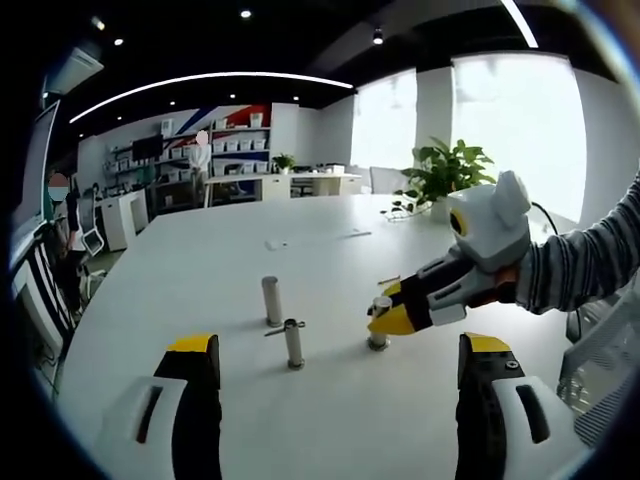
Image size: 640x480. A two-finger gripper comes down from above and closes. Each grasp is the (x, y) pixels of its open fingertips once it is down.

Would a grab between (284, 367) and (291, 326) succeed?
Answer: Yes

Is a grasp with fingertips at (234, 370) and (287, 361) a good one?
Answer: No

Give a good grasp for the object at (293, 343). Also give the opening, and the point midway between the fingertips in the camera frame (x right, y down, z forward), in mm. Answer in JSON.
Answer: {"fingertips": [[260, 343], [312, 343]], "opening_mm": 51, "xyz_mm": [-45, 97, 186]}

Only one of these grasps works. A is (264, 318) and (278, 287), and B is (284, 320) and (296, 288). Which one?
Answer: A

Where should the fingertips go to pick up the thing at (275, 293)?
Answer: [[256, 302], [288, 299]]

